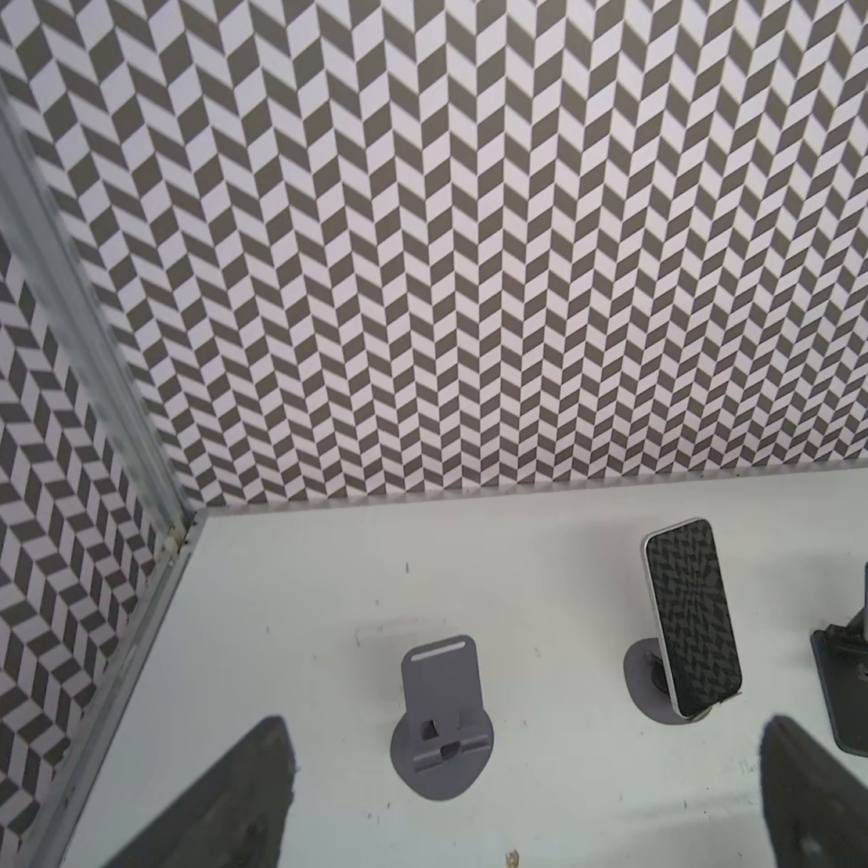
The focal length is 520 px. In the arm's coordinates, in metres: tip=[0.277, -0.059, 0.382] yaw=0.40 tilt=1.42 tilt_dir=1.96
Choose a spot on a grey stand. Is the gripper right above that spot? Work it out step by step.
Grey stand: pixel (446, 736)
Spot straight below the gripper: below the image
Error right in the image: about -0.035 m
Error up in the image: about 0.170 m
Image right, in the arm's axes = (cos(yaw), sin(yaw)) = (cos(0.40), sin(0.40)) = (0.921, 0.389)
Image up, in the arm's axes = (-sin(yaw), cos(yaw)) = (-0.389, 0.921)
Move = error right * image right + error up * image up = -0.035 * (0.921, 0.389) + 0.170 * (-0.389, 0.921) = (-0.098, 0.143) m
New position = tip + move = (0.277, -0.059) + (-0.098, 0.143) = (0.179, 0.084) m
Length of the move = sqrt((-0.098)^2 + 0.143^2) = 0.173 m
Lined up (within 0.02 m)? 0.173 >= 0.02, so no
